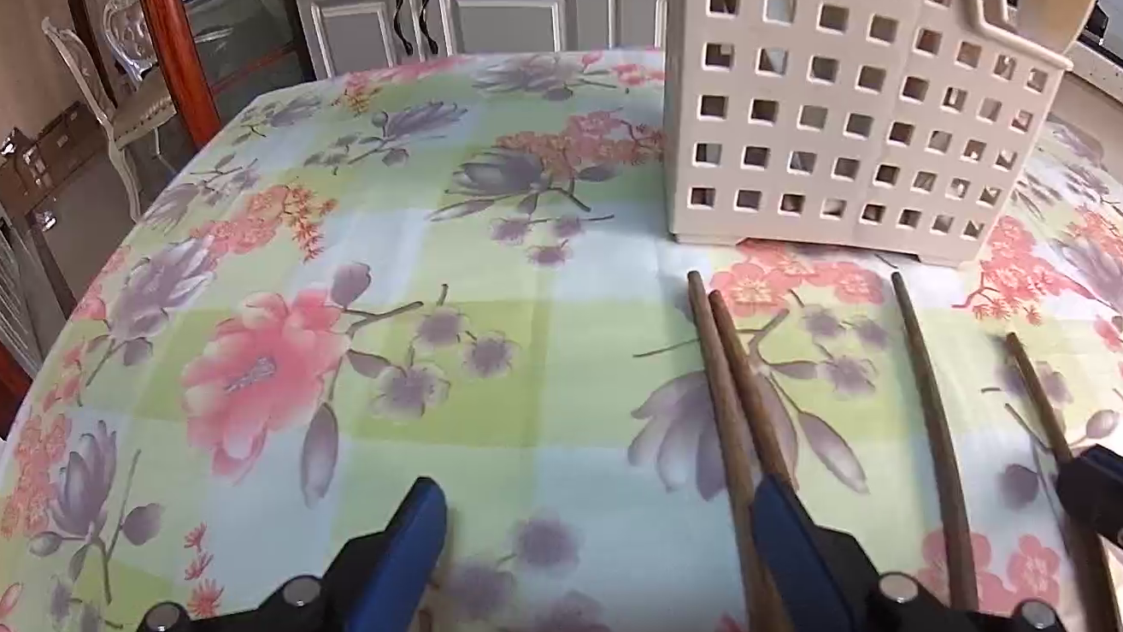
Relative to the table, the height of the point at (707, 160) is 38 mm.
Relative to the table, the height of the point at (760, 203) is 23 mm.
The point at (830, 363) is 0 mm above the table.
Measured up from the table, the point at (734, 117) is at 57 mm.
